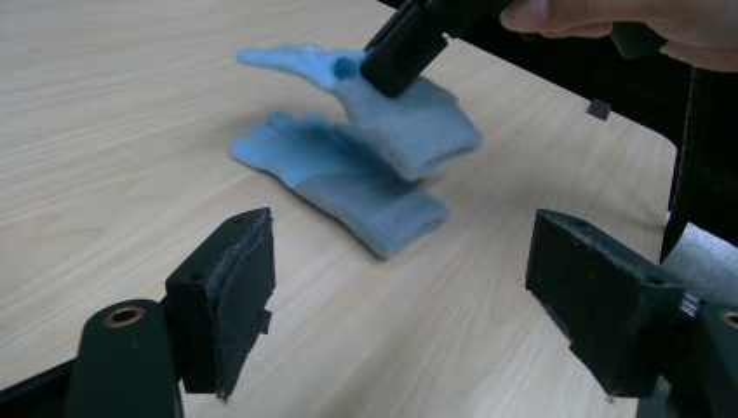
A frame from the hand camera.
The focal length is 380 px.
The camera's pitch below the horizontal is 43°.
